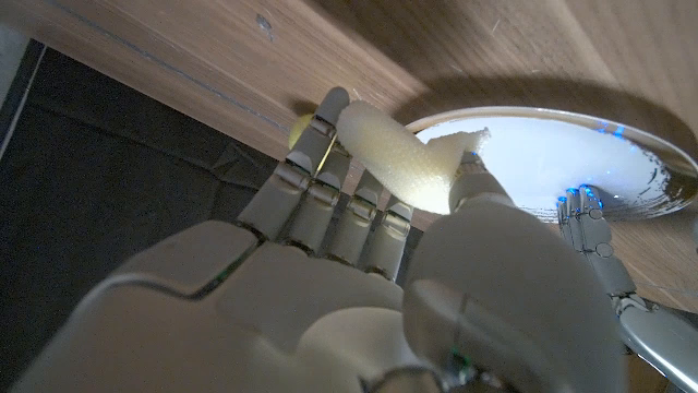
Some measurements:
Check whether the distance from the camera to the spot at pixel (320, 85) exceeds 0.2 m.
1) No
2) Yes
2
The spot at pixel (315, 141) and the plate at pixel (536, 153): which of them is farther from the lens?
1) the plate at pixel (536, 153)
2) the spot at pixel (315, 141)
1
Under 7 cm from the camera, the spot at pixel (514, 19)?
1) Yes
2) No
2
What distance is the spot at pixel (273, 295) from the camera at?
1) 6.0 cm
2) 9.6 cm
1
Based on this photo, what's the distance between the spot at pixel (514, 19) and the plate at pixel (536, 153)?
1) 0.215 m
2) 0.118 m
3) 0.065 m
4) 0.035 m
2
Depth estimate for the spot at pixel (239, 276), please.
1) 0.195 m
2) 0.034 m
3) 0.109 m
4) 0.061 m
4
